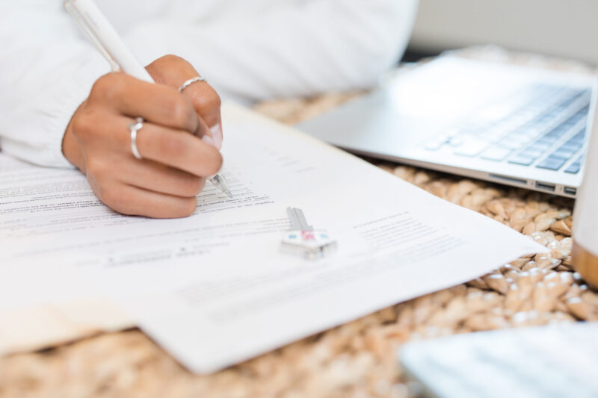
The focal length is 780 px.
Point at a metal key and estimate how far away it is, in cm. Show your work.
Position in the image: (306, 237)
Edges: (286, 213), (325, 255)
Size in the image = sqrt((325 - 286)^2 + (255 - 213)^2) = 57 px
Real size: about 3.6 cm
Distance = focal length * real size / size in the image = 780 * 3.6 / 57 = 49.3 cm
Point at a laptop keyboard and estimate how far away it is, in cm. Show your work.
Position in the image: (525, 129)
Edges: (425, 145), (585, 120)
Size in the image = sqrt((585 - 425)^2 + (145 - 120)^2) = 162 px
Real size: about 14.4 cm
Distance = focal length * real size / size in the image = 780 * 14.4 / 162 = 69.3 cm
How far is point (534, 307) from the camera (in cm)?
46.9
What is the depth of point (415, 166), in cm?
66.0
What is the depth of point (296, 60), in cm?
87.2
